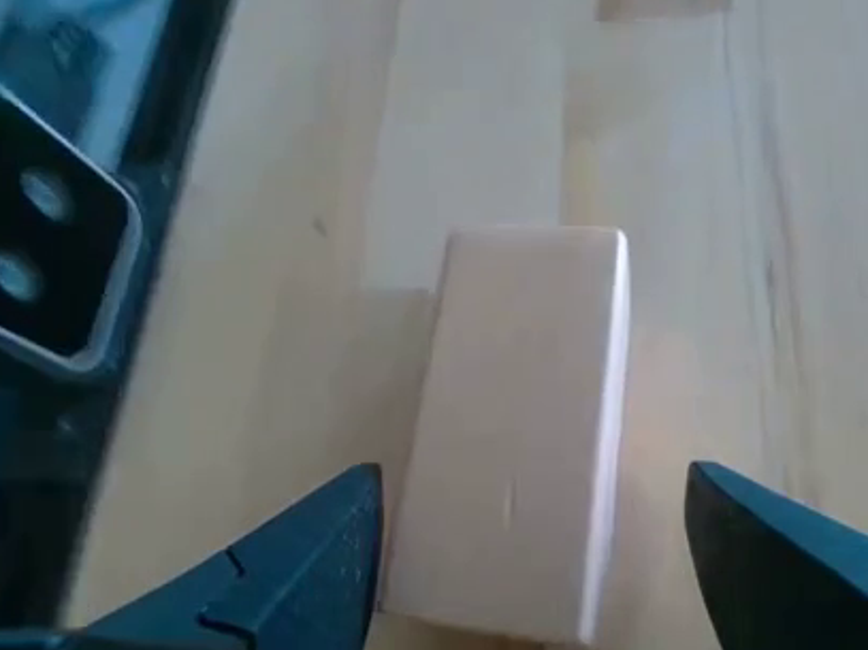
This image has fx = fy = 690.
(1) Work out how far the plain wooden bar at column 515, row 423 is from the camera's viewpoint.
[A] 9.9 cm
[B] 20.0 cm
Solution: [A] 9.9 cm
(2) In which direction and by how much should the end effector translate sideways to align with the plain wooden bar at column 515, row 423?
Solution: 0.5 cm to the left.
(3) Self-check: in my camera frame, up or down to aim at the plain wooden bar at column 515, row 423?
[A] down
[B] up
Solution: [B] up
